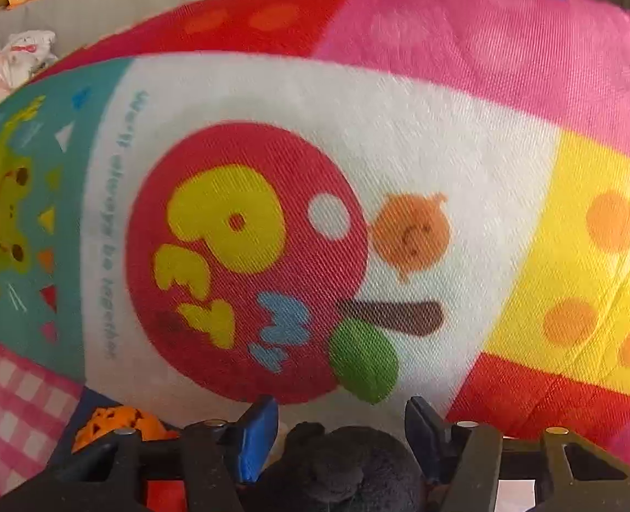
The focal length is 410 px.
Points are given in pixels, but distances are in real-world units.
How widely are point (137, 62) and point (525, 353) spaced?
0.226 m

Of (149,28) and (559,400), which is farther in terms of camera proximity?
(149,28)

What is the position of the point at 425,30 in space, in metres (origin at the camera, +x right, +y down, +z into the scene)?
(0.042, -0.093, 0.143)

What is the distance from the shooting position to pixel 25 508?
0.046 metres

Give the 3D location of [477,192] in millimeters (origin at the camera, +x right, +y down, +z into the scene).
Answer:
(57, -24, 136)

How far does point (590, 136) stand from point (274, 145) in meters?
0.120

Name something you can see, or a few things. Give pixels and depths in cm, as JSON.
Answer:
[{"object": "bear", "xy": [345, 470], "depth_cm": 10.6}]

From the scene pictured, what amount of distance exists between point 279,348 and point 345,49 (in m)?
0.130

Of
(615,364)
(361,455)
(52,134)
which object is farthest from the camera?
(52,134)

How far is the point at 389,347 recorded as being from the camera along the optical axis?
16.3cm

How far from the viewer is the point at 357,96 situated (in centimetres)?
14.4

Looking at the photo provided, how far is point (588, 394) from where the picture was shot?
14.5 cm

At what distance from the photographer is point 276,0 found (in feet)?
0.570

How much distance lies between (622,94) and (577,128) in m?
0.031

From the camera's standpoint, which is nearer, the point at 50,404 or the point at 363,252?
the point at 363,252

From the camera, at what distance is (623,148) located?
0.388 feet

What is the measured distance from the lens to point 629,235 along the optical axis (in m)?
0.121

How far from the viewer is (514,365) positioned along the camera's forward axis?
0.150 meters
